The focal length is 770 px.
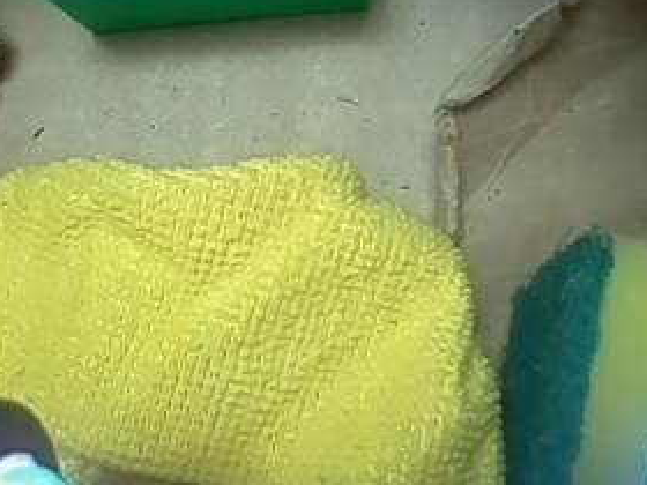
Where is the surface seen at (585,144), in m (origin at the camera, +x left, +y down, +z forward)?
(-0.053, -0.019, 0.151)

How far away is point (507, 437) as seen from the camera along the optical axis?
0.129 meters

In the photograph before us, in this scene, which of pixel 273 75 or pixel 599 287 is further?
pixel 273 75

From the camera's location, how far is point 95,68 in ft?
0.525

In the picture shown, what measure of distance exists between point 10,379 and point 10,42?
0.257 ft

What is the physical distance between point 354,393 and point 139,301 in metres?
0.037

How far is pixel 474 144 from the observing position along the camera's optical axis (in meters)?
0.149

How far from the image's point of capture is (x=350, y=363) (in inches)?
4.91

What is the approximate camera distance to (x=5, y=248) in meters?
0.131

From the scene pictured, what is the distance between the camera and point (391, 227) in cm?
12.6

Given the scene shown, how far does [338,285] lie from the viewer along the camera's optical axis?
4.84 inches

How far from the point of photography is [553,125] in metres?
0.150

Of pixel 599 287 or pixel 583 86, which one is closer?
pixel 599 287

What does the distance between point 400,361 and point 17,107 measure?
0.098m

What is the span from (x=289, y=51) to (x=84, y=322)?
0.072 metres

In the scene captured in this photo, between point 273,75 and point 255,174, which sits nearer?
point 255,174

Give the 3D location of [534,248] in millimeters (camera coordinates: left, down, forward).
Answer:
(-42, 1, 151)

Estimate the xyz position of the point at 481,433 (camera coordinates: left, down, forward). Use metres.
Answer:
(-0.025, 0.030, 0.123)

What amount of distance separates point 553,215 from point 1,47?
4.79 inches

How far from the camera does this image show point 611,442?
0.120 metres
